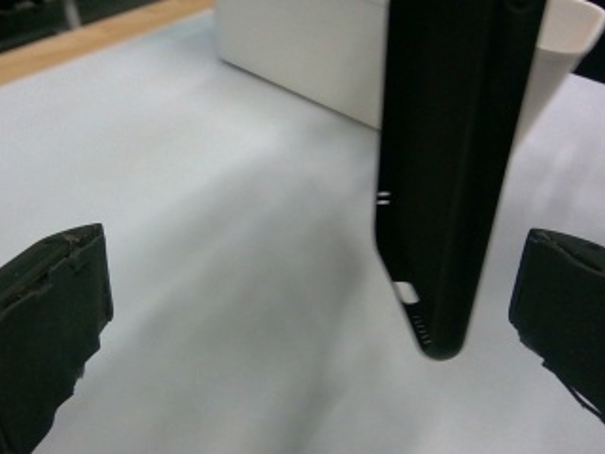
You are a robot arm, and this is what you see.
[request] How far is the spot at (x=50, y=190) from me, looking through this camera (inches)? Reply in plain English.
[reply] The camera is separated from the spot at (x=50, y=190) by 9.6 inches.
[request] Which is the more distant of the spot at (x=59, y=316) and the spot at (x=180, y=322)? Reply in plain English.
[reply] Comparing how far the spot at (x=59, y=316) and the spot at (x=180, y=322) are from the camera, the farther is the spot at (x=180, y=322).
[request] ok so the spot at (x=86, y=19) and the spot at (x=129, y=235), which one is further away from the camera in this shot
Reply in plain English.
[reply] Out of the spot at (x=86, y=19) and the spot at (x=129, y=235), the one further from the camera is the spot at (x=86, y=19).
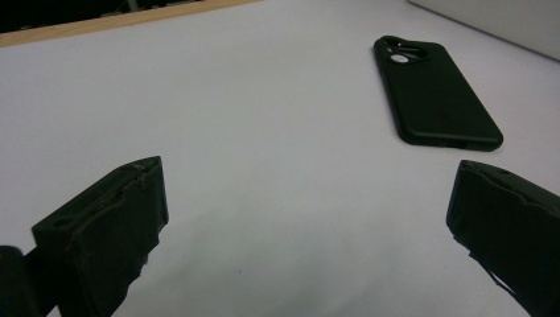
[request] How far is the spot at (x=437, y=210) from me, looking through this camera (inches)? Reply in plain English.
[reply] The camera is separated from the spot at (x=437, y=210) by 6.9 inches.
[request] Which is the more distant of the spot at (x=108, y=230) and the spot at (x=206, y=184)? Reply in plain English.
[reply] Comparing how far the spot at (x=108, y=230) and the spot at (x=206, y=184) are from the camera, the farther is the spot at (x=206, y=184).
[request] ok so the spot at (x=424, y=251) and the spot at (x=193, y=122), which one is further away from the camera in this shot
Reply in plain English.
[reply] Out of the spot at (x=424, y=251) and the spot at (x=193, y=122), the one further from the camera is the spot at (x=193, y=122).
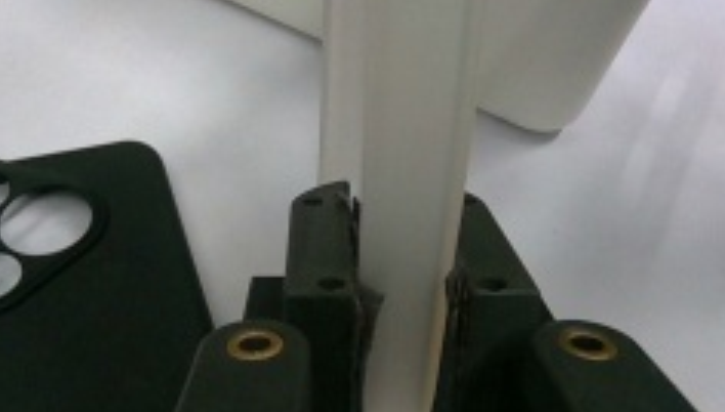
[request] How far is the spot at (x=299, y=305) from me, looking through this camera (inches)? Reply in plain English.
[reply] The camera is separated from the spot at (x=299, y=305) by 3.1 inches.
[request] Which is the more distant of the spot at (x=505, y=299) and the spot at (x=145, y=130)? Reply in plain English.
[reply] Comparing how far the spot at (x=505, y=299) and the spot at (x=145, y=130) are from the camera, the farther is the spot at (x=145, y=130).
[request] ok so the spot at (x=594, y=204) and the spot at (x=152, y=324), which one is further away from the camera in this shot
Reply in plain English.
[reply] Out of the spot at (x=594, y=204) and the spot at (x=152, y=324), the one further from the camera is the spot at (x=594, y=204).
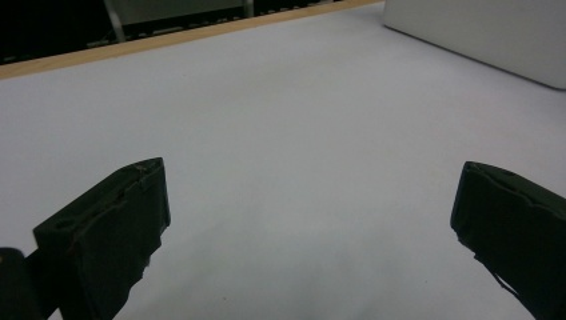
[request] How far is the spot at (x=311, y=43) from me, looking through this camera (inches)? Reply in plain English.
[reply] The camera is separated from the spot at (x=311, y=43) by 15.6 inches.
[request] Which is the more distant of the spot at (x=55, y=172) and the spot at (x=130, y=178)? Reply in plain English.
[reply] Comparing how far the spot at (x=55, y=172) and the spot at (x=130, y=178) are from the camera, the farther is the spot at (x=55, y=172).
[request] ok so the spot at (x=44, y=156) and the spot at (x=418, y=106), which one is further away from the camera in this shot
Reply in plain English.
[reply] Out of the spot at (x=44, y=156) and the spot at (x=418, y=106), the one further from the camera is the spot at (x=418, y=106).
